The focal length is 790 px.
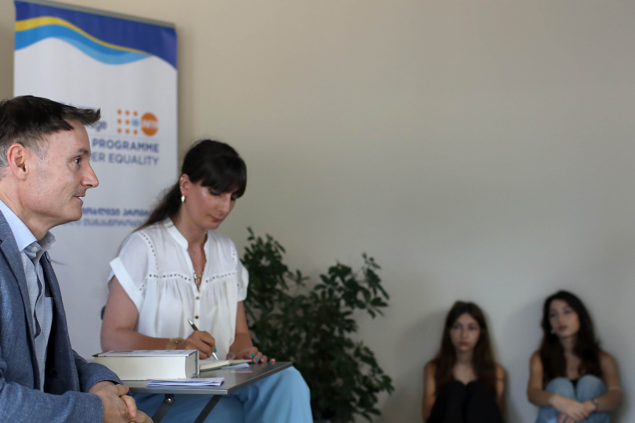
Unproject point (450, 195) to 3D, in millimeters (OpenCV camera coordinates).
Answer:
(745, -92, 4549)

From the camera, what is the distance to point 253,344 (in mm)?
3436

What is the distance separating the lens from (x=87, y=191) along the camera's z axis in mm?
4044

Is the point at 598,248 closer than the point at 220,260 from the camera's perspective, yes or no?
No

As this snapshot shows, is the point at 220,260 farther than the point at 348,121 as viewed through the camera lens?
No

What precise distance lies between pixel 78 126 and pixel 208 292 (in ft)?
3.93

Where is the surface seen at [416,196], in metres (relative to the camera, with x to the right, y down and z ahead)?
(0.56, -0.08, 4.57)

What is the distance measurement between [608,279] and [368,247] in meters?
1.30

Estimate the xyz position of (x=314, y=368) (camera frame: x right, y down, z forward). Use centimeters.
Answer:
(-2, 80, 406)

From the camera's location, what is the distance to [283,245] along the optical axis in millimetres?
4636

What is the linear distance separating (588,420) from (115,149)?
2.80m

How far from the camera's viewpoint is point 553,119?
14.8 feet

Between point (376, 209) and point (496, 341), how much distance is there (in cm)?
99

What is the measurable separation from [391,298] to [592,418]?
47.2 inches

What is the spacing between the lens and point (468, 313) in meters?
4.33

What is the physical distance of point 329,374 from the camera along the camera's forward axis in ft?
13.3

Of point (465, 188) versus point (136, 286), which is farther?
point (465, 188)

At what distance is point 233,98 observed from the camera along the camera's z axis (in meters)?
4.73

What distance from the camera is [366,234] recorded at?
4.58m

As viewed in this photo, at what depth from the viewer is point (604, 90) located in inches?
178

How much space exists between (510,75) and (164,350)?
3.26 m
